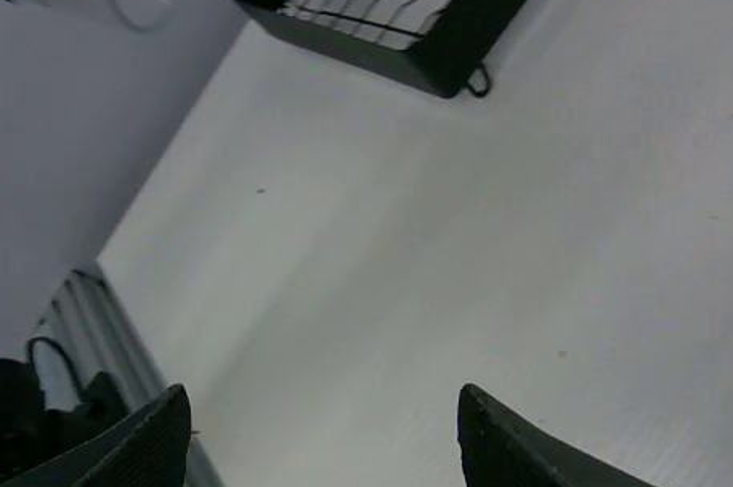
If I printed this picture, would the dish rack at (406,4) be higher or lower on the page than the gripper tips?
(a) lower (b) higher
b
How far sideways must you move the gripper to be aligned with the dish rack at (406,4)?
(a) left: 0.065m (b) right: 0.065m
b
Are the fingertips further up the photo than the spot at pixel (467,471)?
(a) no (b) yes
b
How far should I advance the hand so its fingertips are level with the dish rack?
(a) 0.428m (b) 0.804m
a
